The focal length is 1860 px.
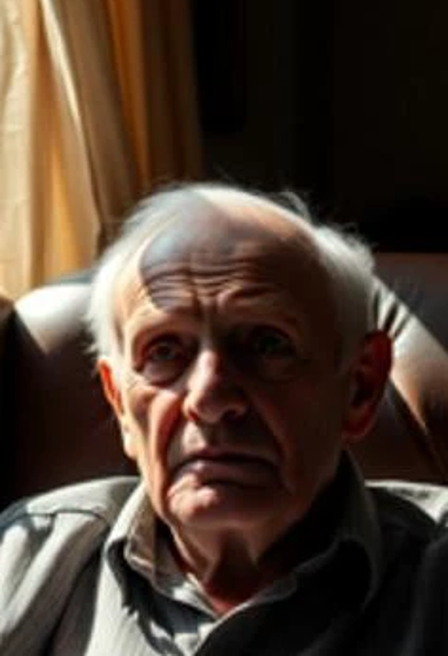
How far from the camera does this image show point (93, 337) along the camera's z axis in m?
1.99

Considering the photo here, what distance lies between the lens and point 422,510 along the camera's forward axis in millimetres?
1706

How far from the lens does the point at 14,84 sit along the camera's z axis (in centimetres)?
265

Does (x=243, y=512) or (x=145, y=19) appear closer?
(x=243, y=512)

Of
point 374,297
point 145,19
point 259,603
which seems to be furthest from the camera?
point 145,19

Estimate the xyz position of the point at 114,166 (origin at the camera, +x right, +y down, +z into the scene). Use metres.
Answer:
(-0.16, -0.23, 2.72)

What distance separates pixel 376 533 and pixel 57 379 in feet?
1.66

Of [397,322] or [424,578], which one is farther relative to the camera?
[397,322]

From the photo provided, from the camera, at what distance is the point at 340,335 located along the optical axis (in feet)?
5.53

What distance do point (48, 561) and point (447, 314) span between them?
0.52 metres

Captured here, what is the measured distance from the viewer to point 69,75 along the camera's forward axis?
2.65m

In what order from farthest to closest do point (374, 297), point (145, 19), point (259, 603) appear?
point (145, 19), point (374, 297), point (259, 603)

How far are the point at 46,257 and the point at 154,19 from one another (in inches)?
16.6

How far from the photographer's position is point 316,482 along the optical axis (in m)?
1.66

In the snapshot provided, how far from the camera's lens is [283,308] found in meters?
1.65

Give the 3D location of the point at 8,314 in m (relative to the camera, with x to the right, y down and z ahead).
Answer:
(-0.24, -0.01, 2.07)

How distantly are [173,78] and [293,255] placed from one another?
128cm

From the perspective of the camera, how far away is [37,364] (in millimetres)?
2026

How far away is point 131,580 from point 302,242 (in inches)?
13.5

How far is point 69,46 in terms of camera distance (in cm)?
265

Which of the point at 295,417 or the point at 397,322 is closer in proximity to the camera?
the point at 295,417

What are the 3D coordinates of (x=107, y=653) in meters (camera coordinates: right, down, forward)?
(-0.10, 0.28, 1.62)

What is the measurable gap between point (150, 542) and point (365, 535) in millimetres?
202
